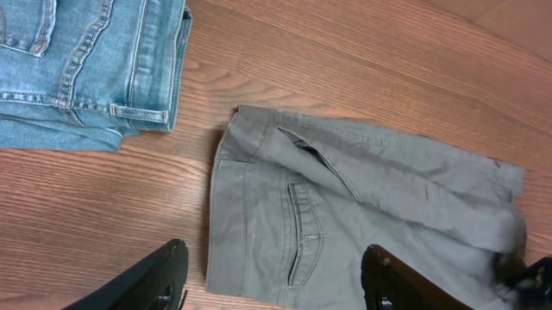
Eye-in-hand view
Prompt: So how much further back is the surface at column 250, row 226 than the surface at column 140, row 83, then?
Response: 69 mm

Prompt: What is the true 3D distance from the surface at column 160, row 111 to the surface at column 250, row 226?
Response: 161 mm

Prompt: Which is nearer to us in this shot, the surface at column 122, row 153 or the surface at column 147, row 294?
Response: the surface at column 147, row 294

Prompt: What distance separates the surface at column 160, row 111 from the camera?
Response: 270 mm

Prompt: Estimate how far from the lens the surface at column 501, row 88 is.
Response: 542 mm

Prompt: Can you tell how far the surface at column 70, row 212 is from the camera?
Response: 288 mm

Prompt: So how far is the surface at column 70, row 212 from the surface at column 147, row 294?
Response: 288 mm

